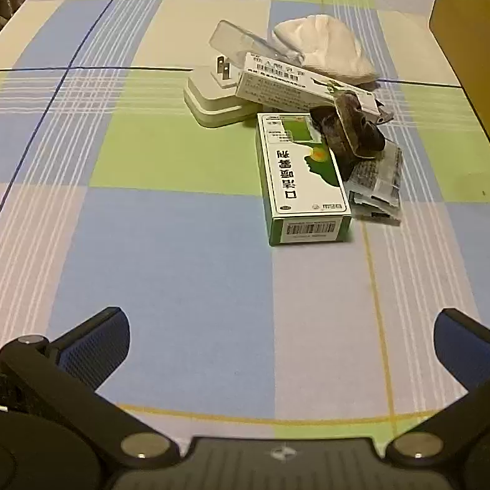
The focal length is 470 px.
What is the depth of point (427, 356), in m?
0.29
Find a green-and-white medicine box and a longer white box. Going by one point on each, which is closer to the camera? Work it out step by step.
Green-and-white medicine box: pixel (304, 182), depth ~ 33.7 cm
Longer white box: pixel (292, 85), depth ~ 38.7 cm
Depths: 33.7 < 38.7
Closer: green-and-white medicine box
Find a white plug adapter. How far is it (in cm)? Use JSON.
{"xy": [214, 97], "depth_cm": 40.6}
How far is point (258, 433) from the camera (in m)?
0.25
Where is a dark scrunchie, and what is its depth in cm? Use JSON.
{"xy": [348, 129], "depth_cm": 34.6}
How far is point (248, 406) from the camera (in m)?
0.26
